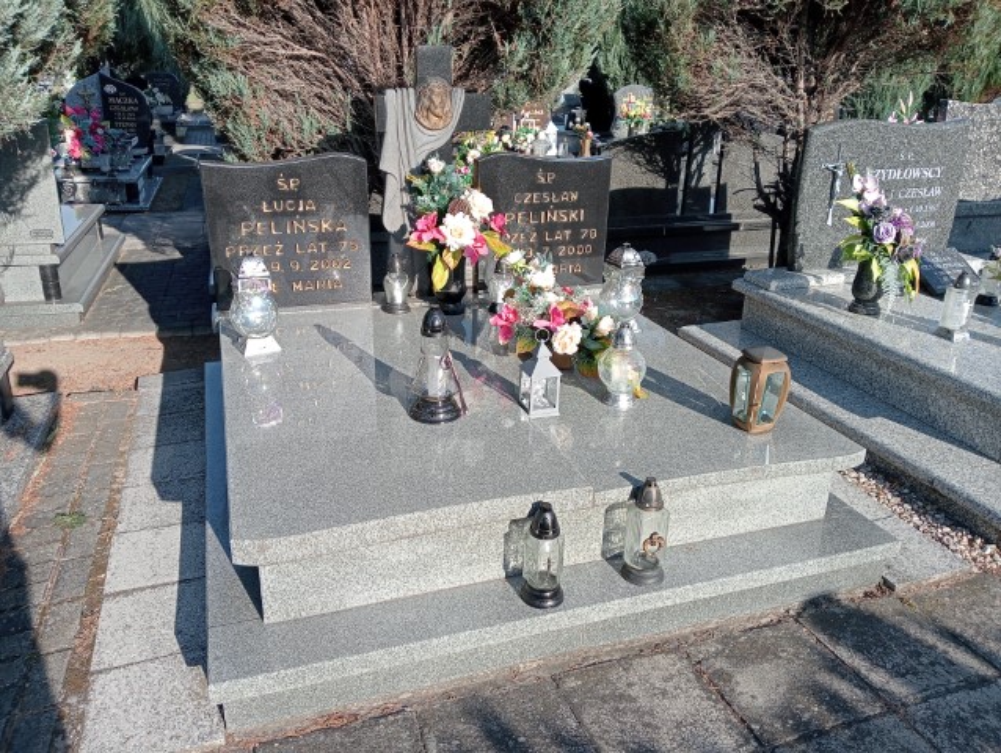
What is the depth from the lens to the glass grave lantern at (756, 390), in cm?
252.1
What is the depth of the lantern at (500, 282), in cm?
367.0
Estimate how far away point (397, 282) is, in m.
3.43
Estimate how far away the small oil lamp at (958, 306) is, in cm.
339.0
